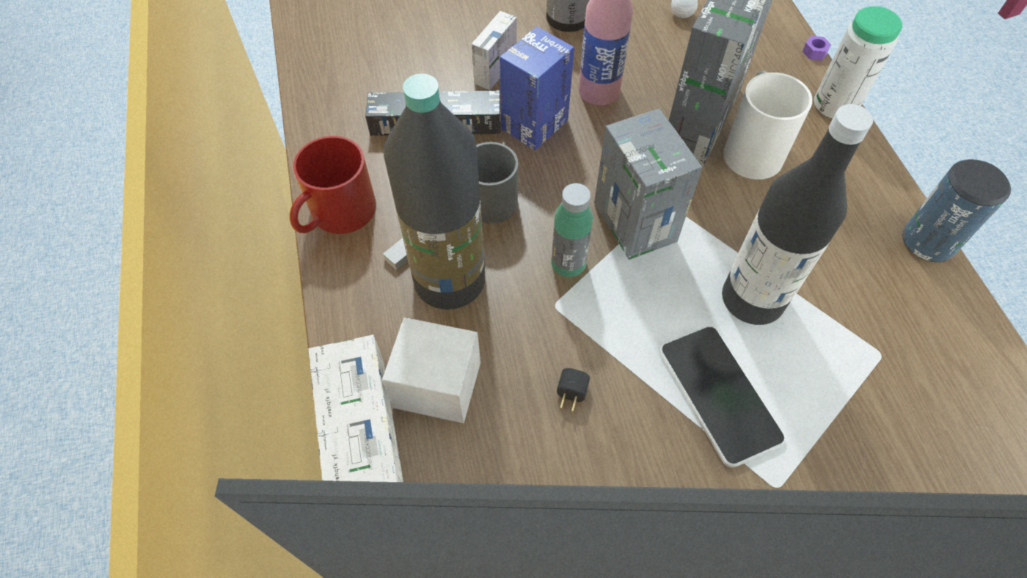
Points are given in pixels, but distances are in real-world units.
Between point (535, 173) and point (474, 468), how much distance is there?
406 mm

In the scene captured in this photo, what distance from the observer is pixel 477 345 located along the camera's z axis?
77.6 cm

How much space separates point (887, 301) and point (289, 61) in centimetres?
88.3

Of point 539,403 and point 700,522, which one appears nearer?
point 700,522

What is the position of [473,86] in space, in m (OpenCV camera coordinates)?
(-0.058, -0.293, 1.052)

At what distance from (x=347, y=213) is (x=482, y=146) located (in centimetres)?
18.5

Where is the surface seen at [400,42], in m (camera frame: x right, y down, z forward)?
(-0.171, -0.375, 1.101)

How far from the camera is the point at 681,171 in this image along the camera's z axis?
78.3 centimetres

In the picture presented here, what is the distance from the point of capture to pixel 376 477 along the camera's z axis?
69.0cm

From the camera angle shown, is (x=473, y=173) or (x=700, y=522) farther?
(x=473, y=173)

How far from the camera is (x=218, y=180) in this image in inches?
39.97

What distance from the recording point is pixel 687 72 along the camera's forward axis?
2.818 ft

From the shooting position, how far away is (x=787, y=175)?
2.279 feet

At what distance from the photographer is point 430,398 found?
747mm

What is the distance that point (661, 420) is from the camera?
2.591 feet

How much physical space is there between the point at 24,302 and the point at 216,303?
1006 mm
